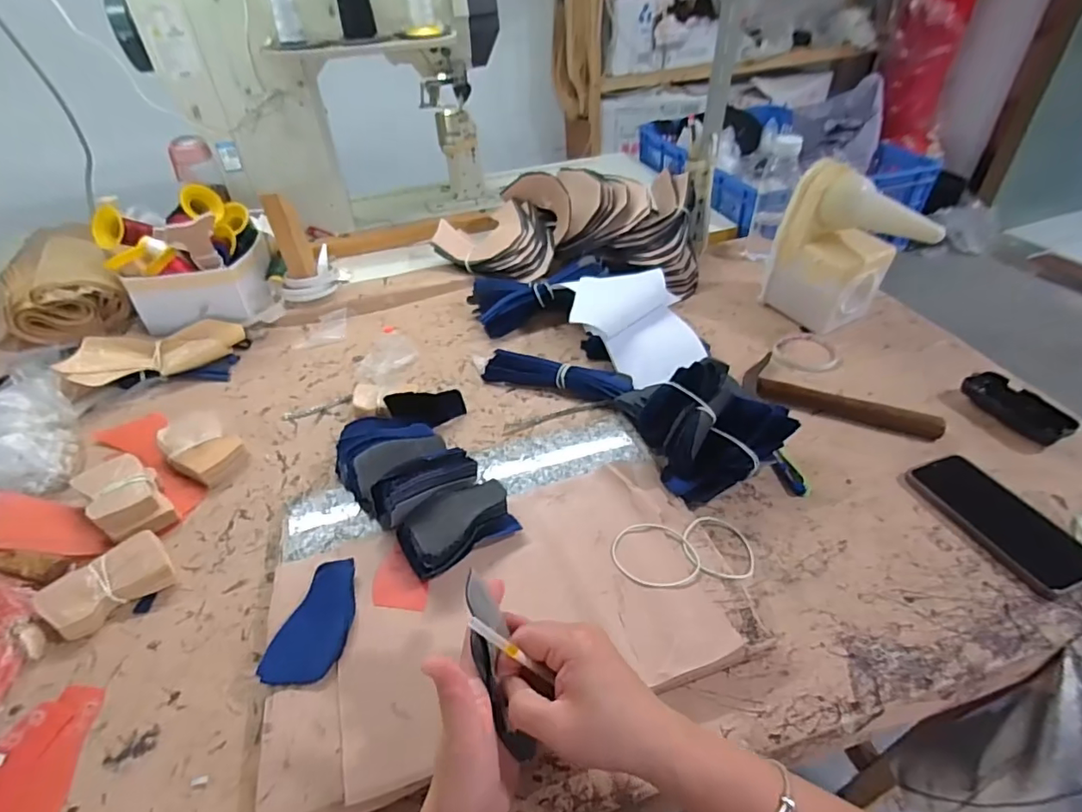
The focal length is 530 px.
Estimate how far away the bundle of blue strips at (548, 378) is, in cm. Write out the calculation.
Edges: (485, 364), (632, 390)
Actual size: about 20.1 cm
Size in pixels = sqrt((632 - 485)^2 + (390 - 364)^2) = 149 px
Distance = focal length * actual size / size in pixels = 530 * 20.1 / 149 = 71.5 cm
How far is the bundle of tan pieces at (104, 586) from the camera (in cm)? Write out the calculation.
Edges: (45, 622), (165, 548)
Actual size: about 13.4 cm
Size in pixels = sqrt((165 - 45)^2 + (622 - 548)^2) = 141 px
Distance = focal length * actual size / size in pixels = 530 * 13.4 / 141 = 50.4 cm
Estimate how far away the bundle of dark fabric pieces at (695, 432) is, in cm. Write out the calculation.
Edges: (665, 487), (787, 409)
Actual size: about 15.8 cm
Size in pixels = sqrt((787 - 665)^2 + (487 - 409)^2) = 145 px
Distance = focal length * actual size / size in pixels = 530 * 15.8 / 145 = 57.8 cm
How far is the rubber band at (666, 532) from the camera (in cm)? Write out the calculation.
Edges: (610, 557), (699, 557)
Actual size: about 8.3 cm
Size in pixels = 699 - 610 = 89 px
Distance = focal length * actual size / size in pixels = 530 * 8.3 / 89 = 49.4 cm
